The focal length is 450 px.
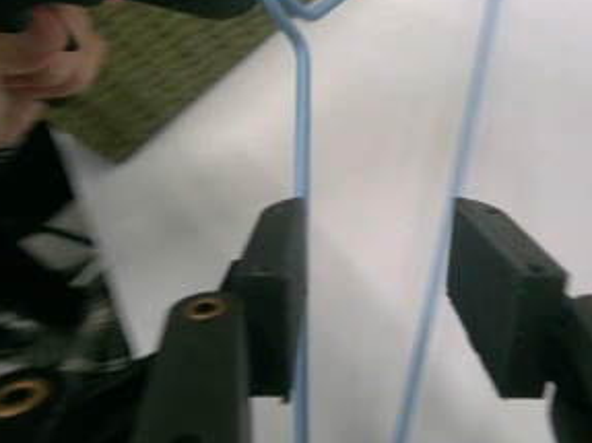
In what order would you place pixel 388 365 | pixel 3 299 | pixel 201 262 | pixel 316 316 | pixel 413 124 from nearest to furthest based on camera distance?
pixel 388 365 < pixel 316 316 < pixel 413 124 < pixel 201 262 < pixel 3 299

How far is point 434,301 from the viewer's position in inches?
8.68

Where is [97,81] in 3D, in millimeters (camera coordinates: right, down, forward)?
(-148, -106, 349)

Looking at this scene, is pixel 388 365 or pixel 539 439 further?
pixel 388 365

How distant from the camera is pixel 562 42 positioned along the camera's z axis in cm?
24.6

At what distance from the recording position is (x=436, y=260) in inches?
9.01

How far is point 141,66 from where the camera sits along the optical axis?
355mm

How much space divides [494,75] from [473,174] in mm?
70

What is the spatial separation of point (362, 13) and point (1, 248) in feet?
1.388

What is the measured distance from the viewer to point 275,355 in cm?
7.5

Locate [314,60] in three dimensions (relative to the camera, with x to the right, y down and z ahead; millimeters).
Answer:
(15, -123, 341)

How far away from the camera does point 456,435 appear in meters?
0.191

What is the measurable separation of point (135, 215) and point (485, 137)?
0.866 ft

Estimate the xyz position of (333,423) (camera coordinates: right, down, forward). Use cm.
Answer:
(1.9, 9.9, 22.0)

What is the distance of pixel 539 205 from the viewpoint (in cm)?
21.4

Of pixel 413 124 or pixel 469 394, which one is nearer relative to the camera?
pixel 469 394

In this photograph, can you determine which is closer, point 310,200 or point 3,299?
point 310,200

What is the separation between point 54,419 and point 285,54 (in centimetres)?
34.2

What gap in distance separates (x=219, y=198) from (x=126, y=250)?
3.36 inches

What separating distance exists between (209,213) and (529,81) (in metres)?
0.223

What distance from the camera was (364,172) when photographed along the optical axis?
0.901ft

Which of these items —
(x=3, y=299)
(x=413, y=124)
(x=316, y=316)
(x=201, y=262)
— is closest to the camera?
(x=316, y=316)

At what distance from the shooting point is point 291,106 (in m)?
0.331
